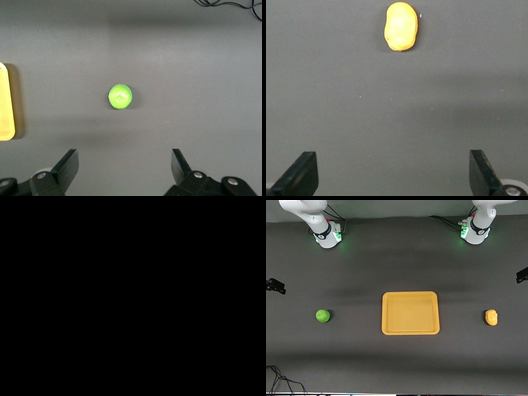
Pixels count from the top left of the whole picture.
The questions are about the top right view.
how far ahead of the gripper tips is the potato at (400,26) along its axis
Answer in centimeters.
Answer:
34.3 cm
